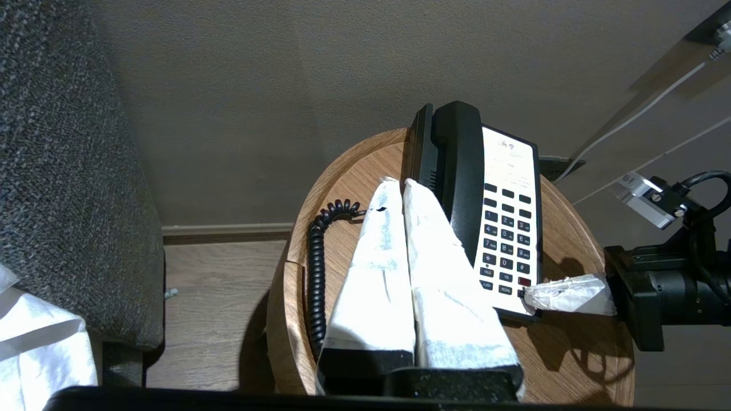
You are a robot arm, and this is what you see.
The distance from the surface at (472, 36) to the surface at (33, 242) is 46.5 centimetres.
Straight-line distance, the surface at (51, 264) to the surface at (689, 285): 45.0 centimetres.
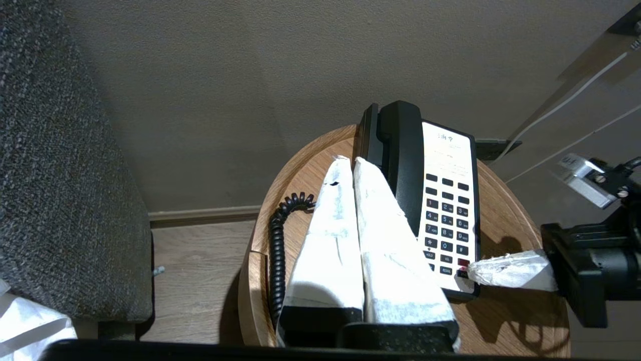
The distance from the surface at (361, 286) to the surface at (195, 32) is 38.0 centimetres.
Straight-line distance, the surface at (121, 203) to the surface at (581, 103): 91.4 centimetres.
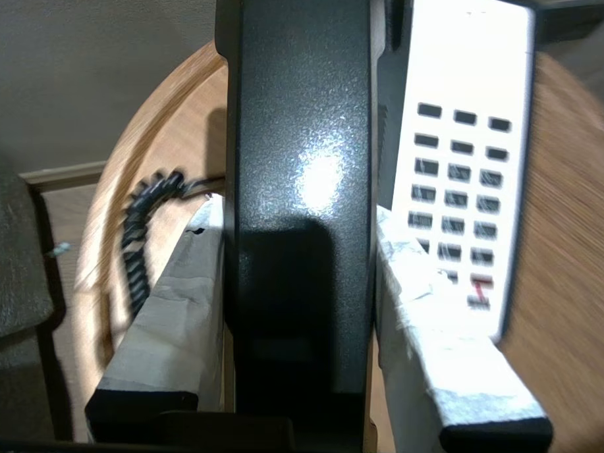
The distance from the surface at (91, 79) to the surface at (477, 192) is 41.8 centimetres.
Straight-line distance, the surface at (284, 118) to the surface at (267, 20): 2.6 centimetres.
